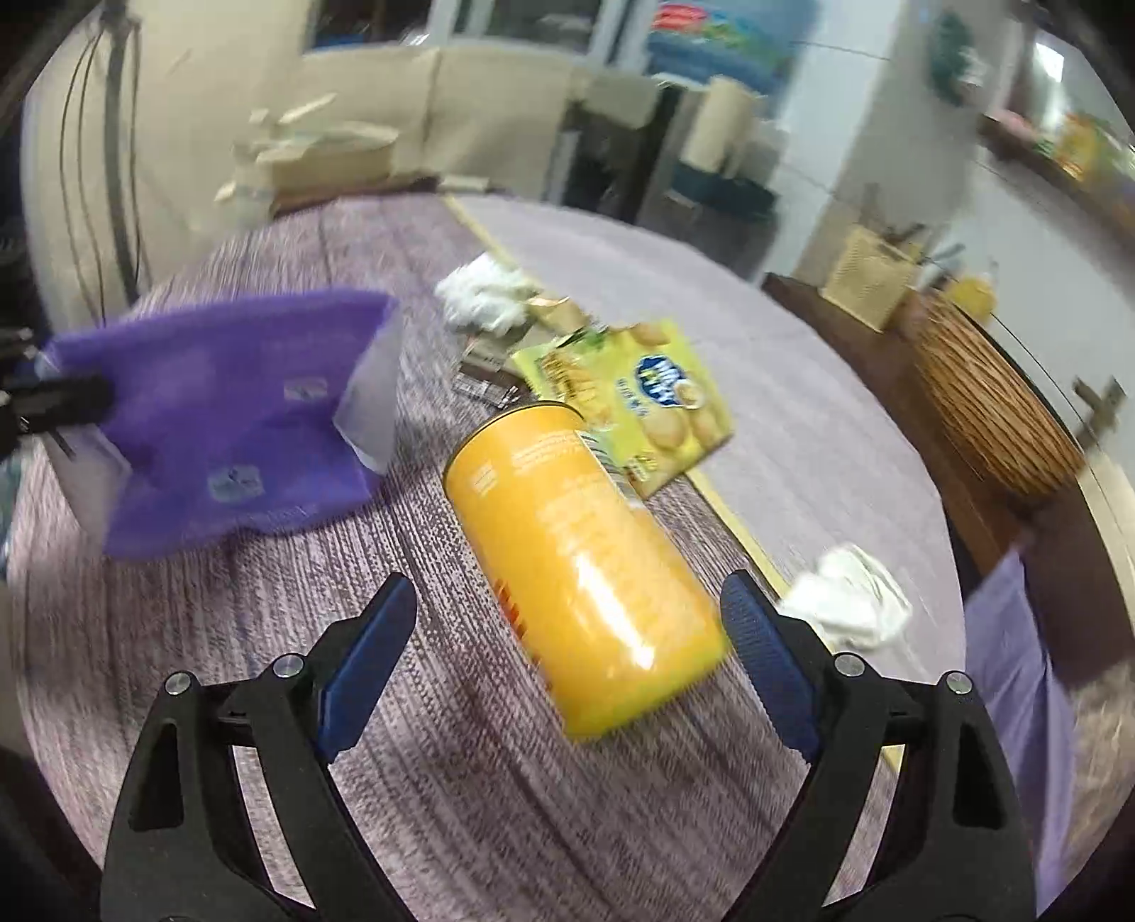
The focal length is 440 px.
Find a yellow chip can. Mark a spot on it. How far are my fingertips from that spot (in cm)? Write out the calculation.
Where the fingertips would meet: at (572, 579), depth ≈ 12.9 cm
Yellow chip can: at (616, 622), depth ≈ 11.8 cm
Forward = object depth - fingertip depth = 11.8 - 12.9 = -1.1 cm
Right of the fingertips ≈ 1.3 cm
Down from the fingertips ≈ 1.0 cm
Distance = √(forward² + right² + down²) = √((-1.1)² + 1.3² + 1.0²) = 2.0 cm
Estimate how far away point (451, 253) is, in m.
0.378
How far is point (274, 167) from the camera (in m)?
0.392
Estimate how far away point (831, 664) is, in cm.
6.8
